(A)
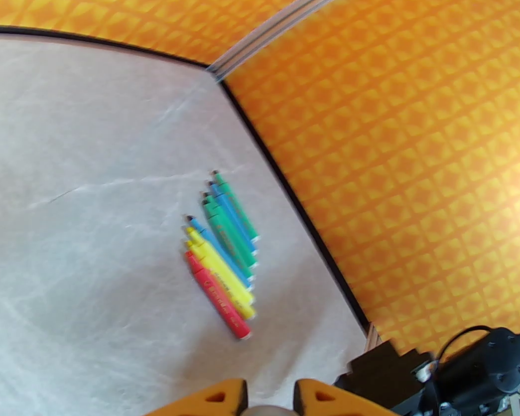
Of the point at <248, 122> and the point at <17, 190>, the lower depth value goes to the point at <17, 190>.
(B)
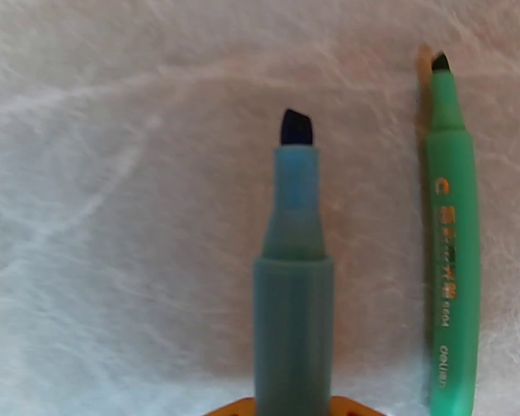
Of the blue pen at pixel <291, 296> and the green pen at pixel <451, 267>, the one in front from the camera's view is the blue pen.
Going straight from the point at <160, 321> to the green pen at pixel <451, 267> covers 88 millimetres.
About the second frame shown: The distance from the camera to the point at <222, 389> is 115 millimetres.
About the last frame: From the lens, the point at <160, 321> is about 116 millimetres away.
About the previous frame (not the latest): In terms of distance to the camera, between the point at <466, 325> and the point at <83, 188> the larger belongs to the point at <466, 325>.
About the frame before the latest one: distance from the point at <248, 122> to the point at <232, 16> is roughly 257 millimetres
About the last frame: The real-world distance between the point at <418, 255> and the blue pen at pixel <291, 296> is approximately 69 millimetres.
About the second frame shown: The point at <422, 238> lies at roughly 114 millimetres from the camera.
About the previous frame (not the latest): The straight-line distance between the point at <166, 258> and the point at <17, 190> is 177 millimetres.
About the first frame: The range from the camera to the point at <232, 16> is 603 millimetres.
